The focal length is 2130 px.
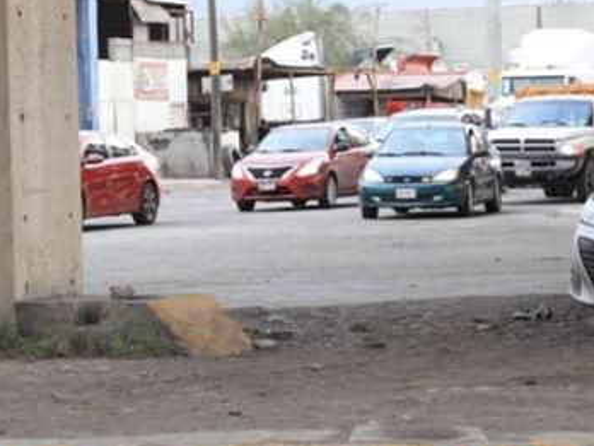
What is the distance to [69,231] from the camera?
13905 mm

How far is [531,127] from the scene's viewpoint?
36058mm

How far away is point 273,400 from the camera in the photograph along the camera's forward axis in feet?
35.6

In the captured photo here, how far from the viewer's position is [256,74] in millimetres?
67314

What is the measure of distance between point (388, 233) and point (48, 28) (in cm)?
1461

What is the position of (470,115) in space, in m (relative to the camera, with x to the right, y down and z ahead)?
(3.15, -1.96, 38.58)

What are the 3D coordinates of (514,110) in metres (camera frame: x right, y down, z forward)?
(3.80, -1.97, 36.98)

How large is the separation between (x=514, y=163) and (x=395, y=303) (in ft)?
63.3

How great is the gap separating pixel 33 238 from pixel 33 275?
241mm

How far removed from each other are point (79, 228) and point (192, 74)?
58308 millimetres

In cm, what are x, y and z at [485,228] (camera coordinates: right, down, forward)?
(254, 7, 2851)

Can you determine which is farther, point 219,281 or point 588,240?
point 219,281

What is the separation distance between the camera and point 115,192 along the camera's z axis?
103 feet

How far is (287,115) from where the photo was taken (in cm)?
7283

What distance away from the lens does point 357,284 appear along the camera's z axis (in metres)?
19.0

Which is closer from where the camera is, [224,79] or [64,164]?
[64,164]

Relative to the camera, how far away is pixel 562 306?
51.3 ft

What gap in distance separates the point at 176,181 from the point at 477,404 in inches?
1822

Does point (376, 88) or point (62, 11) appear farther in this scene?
point (376, 88)

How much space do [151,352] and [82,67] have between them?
45.5 metres

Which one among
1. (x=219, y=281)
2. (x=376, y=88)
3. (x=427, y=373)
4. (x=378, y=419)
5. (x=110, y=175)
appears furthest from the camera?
(x=376, y=88)

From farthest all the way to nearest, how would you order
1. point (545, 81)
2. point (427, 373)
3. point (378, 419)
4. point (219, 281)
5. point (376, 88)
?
point (376, 88)
point (545, 81)
point (219, 281)
point (427, 373)
point (378, 419)

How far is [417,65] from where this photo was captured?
77653 millimetres
